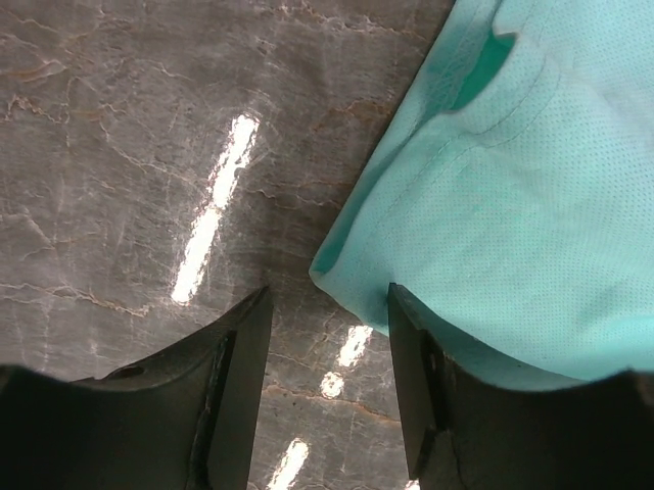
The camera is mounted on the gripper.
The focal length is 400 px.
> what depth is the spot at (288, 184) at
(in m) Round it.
Approx. 0.14 meters
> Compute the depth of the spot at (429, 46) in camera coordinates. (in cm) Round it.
Approx. 13 centimeters
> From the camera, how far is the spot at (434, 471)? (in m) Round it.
Approx. 0.08 meters
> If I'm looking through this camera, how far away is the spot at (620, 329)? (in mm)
Approx. 156 millimeters
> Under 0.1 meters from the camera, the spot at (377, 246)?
No
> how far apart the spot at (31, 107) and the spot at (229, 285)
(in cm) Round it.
Approx. 9 centimeters
